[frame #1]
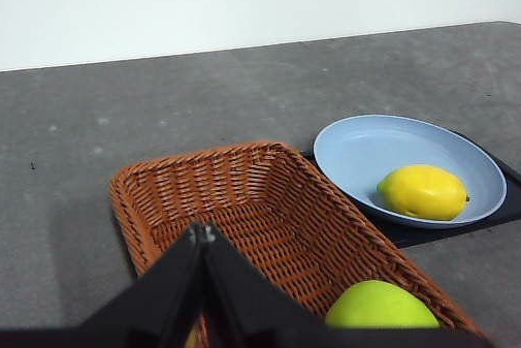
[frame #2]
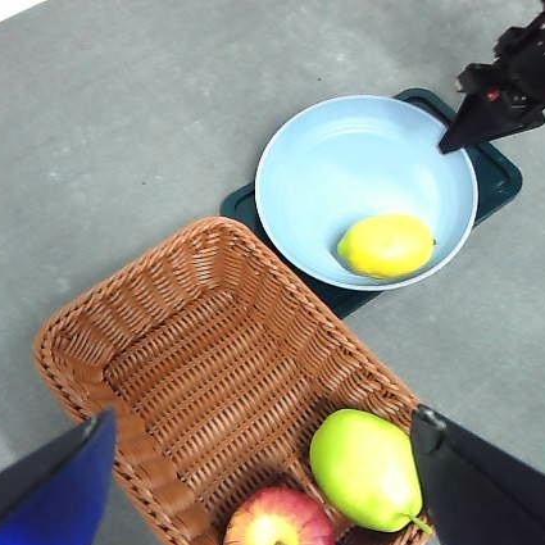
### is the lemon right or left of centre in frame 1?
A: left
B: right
B: right

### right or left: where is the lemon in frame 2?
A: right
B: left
A: right

